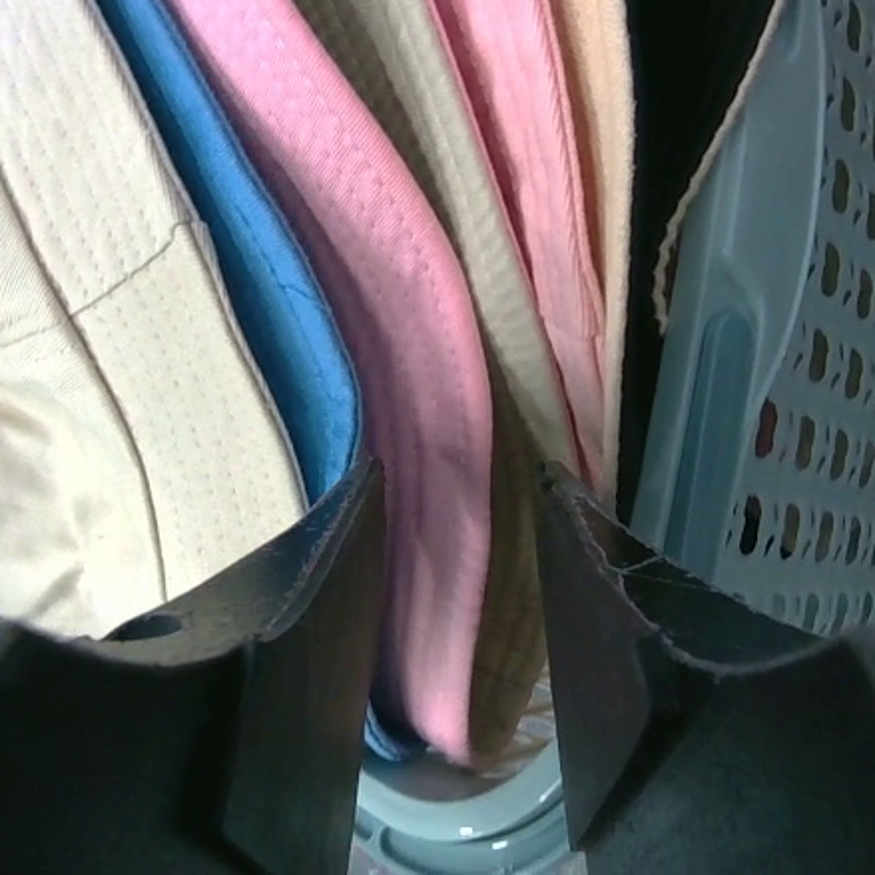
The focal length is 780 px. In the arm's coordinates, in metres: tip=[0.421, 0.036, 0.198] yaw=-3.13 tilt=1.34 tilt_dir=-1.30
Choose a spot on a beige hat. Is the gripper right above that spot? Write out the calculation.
Beige hat: at (44, 371)
Spot straight below the gripper: (458, 487)
Gap right in the picture ~ -0.082 m
Gap up in the picture ~ 0.033 m
Picture right, in the arm's axes = (cos(yaw), sin(yaw)) = (cos(-3.13), sin(-3.13)) = (-1.000, -0.012)
Picture up, in the arm's axes = (-sin(yaw), cos(yaw)) = (0.012, -1.000)
Move = gap right * picture right + gap up * picture up = -0.082 * (-1.000, -0.012) + 0.033 * (0.012, -1.000) = (0.082, -0.032) m
New position = tip + move = (0.421, 0.036) + (0.082, -0.032) = (0.503, 0.004) m
Length of the move = sqrt(0.082**2 + (-0.032)**2) = 0.088 m
Lined up (within 0.02 m)? 0.088 >= 0.02, so no
